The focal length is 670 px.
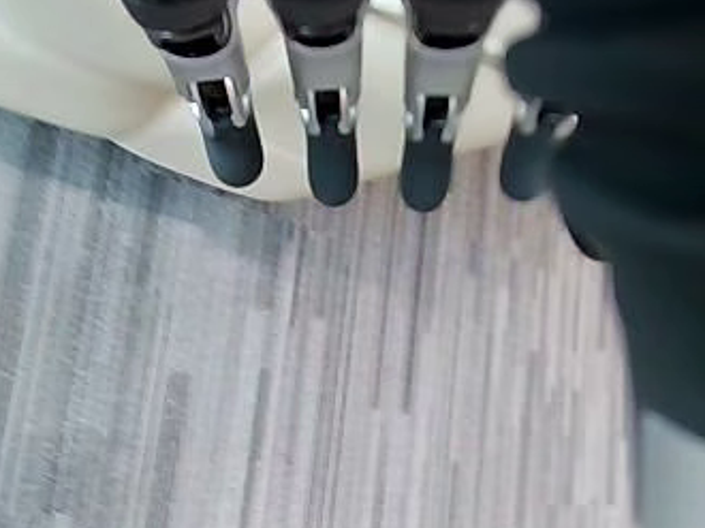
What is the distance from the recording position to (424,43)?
13.5 cm

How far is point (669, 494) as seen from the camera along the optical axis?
6.6cm

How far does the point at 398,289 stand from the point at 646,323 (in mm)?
906

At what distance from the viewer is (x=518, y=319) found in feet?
3.803

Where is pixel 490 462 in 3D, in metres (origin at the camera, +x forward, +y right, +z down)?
(1.073, 0.229, 0.333)

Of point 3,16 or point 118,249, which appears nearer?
point 3,16

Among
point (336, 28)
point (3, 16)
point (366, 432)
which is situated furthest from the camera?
point (366, 432)

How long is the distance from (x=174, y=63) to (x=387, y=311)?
82.0 centimetres

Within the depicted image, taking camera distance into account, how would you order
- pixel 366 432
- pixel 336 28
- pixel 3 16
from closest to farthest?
pixel 336 28 < pixel 3 16 < pixel 366 432

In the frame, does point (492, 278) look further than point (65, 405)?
Yes

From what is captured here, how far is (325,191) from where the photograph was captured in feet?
0.662

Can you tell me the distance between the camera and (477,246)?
1.100 m

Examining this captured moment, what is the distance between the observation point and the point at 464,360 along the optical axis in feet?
3.455

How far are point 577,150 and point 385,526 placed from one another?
926 millimetres

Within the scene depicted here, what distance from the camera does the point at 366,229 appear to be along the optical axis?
0.938m

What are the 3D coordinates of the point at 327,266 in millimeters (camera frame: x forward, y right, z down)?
(888, -31, 4)

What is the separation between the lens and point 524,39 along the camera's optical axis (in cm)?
6.8

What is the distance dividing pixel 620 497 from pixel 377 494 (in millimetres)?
733

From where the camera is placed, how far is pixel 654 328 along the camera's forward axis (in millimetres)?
62

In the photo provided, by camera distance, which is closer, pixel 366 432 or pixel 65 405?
pixel 65 405

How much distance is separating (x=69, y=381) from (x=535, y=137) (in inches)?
24.72

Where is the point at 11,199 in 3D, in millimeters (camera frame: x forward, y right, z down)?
(650, -305, -56)

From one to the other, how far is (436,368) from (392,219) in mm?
240
